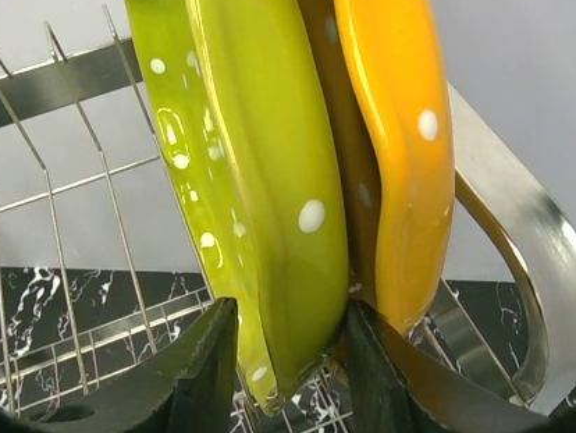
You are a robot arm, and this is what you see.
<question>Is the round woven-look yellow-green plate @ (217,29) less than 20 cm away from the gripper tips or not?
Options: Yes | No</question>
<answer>Yes</answer>
